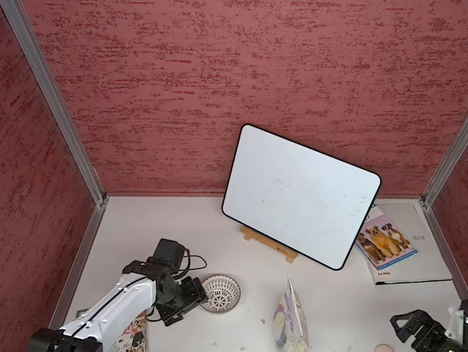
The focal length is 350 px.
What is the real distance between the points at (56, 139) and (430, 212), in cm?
127.4
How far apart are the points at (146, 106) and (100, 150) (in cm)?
24.4
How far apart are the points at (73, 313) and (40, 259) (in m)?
0.172
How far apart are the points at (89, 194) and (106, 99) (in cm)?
37.5
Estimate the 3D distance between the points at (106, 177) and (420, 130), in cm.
104.9
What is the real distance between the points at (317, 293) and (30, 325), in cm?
77.1
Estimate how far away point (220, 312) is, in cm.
92.8
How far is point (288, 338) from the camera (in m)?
0.783
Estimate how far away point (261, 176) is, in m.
0.995
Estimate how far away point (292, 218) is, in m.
0.973
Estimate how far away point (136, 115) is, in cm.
102.4
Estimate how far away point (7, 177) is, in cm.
80.1
